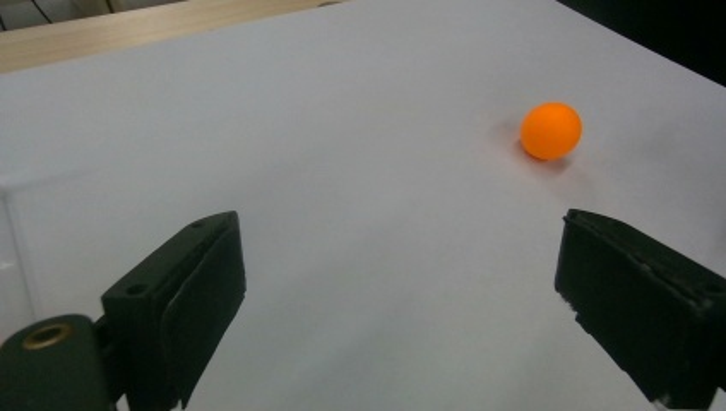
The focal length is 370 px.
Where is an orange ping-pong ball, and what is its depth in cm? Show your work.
Pixel: (550, 132)
Endpoints: (551, 103), (551, 158)
Size in pixels = 158 - 103 = 55 px
Real size ≈ 3.7 cm
Distance = focal length × real size / size in pixels = 370 × 3.7 / 55 = 24.9 cm
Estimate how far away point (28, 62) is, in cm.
29.6
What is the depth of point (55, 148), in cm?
22.0
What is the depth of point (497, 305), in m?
0.198
